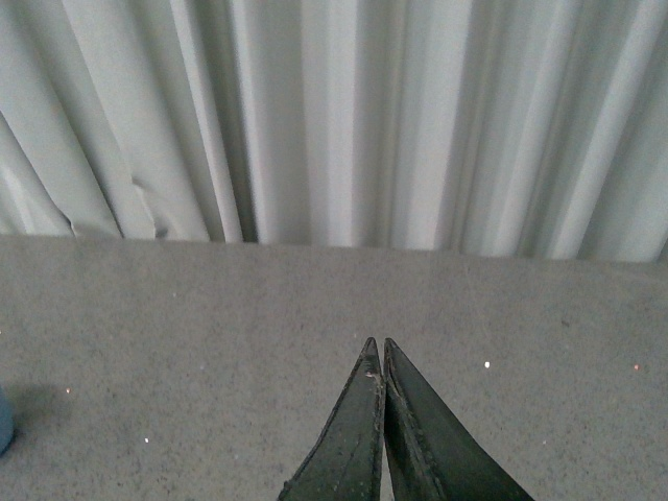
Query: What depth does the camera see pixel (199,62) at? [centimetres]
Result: 53.3 cm
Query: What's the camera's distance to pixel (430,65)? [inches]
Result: 21.2 in
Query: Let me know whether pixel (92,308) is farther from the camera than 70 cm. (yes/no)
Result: No
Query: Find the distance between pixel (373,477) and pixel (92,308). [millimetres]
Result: 584 mm
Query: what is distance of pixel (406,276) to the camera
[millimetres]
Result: 602 mm
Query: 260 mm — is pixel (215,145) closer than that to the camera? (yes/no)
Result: No
